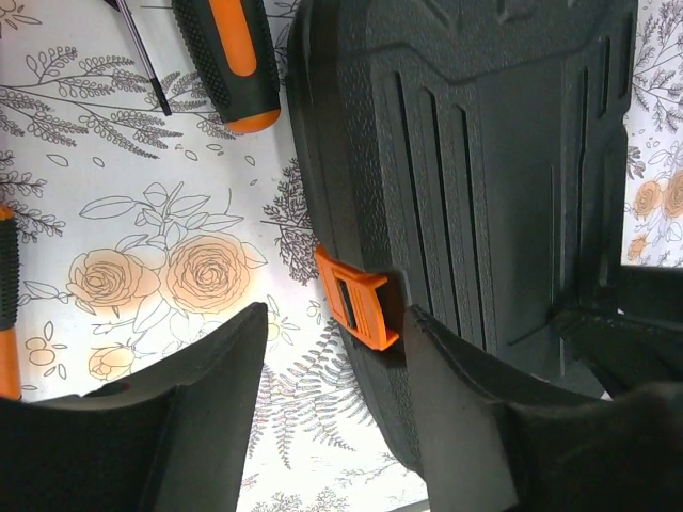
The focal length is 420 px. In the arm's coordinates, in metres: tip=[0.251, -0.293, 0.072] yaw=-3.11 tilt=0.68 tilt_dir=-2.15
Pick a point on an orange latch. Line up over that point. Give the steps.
Orange latch: pixel (358, 310)
Spot straight below the gripper: (280, 262)
Error right in the image ≈ 0.015 m
Error up in the image ≈ -0.006 m
Image right, in the arm's axes = (cos(yaw), sin(yaw)) = (cos(-3.11), sin(-3.11)) = (-1.000, -0.032)
Image up, in the arm's axes = (-sin(yaw), cos(yaw)) = (0.032, -1.000)
Move = error right * image right + error up * image up = 0.015 * (-1.000, -0.032) + (-0.006) * (0.032, -1.000) = (-0.015, 0.006) m
Target = tip + move = (0.251, -0.293) + (-0.015, 0.006) = (0.236, -0.287) m
Distance to move = sqrt((-0.015)^2 + 0.006^2) = 0.016 m
Lined up to begin with (within 0.02 m)? 0.016 < 0.02, so yes
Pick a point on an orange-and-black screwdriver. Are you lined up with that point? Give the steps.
Orange-and-black screwdriver: pixel (229, 48)
Spot straight below the gripper: (280, 262)
Error right in the image ≈ -0.022 m
Error up in the image ≈ 0.089 m
Image right, in the arm's axes = (cos(yaw), sin(yaw)) = (cos(-3.11), sin(-3.11)) = (-1.000, -0.032)
Image up, in the arm's axes = (-sin(yaw), cos(yaw)) = (0.032, -1.000)
Move = error right * image right + error up * image up = -0.022 * (-1.000, -0.032) + 0.089 * (0.032, -1.000) = (0.025, -0.088) m
Target = tip + move = (0.251, -0.293) + (0.025, -0.088) = (0.276, -0.381) m
Distance to move = sqrt(0.025^2 + (-0.088)^2) = 0.091 m
Lined up (within 0.02 m)? 0.091 >= 0.02, so no
